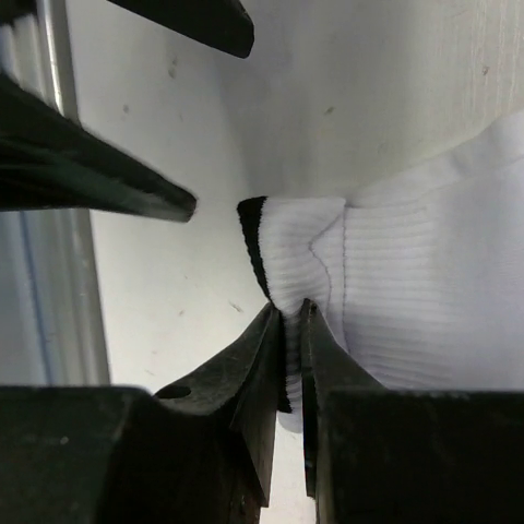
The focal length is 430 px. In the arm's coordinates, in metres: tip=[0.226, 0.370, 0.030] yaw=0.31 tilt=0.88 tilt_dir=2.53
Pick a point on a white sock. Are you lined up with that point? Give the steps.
White sock: pixel (487, 268)
Where the gripper would land if lowered vertically: (320, 300)
Offset right in the image: about 0.059 m
Offset up in the image: about 0.022 m
Image right, in the arm's axes = (cos(yaw), sin(yaw)) = (cos(0.31), sin(0.31)) = (0.952, 0.305)
Image up, in the arm's axes = (-sin(yaw), cos(yaw)) = (-0.305, 0.952)
Move = offset right * image right + offset up * image up = 0.059 * (0.952, 0.305) + 0.022 * (-0.305, 0.952) = (0.049, 0.039) m
Goal = tip + move = (0.226, 0.370) + (0.049, 0.039) = (0.275, 0.409) m
Length of the move = sqrt(0.049^2 + 0.039^2) = 0.063 m
Lined up (within 0.02 m)? 0.063 >= 0.02, so no
